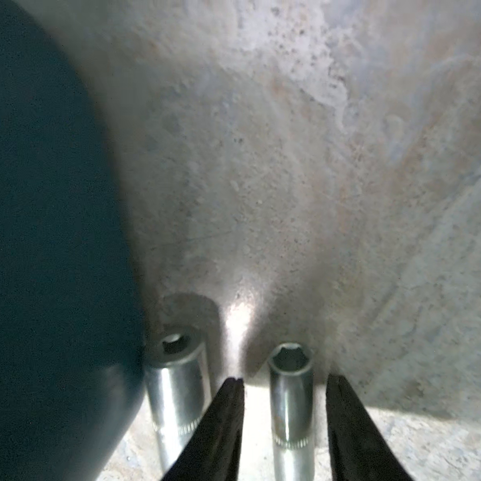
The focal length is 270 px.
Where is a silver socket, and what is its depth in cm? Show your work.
Location: (291, 381)
Edges: (271, 412), (313, 411)
Size in pixels = sqrt((313 - 271)^2 + (412 - 411)^2) = 42 px
Physical size: about 1.3 cm
Depth = focal length * physical size / size in pixels = 270 * 1.3 / 42 = 8.4 cm
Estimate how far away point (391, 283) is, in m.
0.082
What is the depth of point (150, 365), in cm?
8.2
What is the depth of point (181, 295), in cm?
9.3
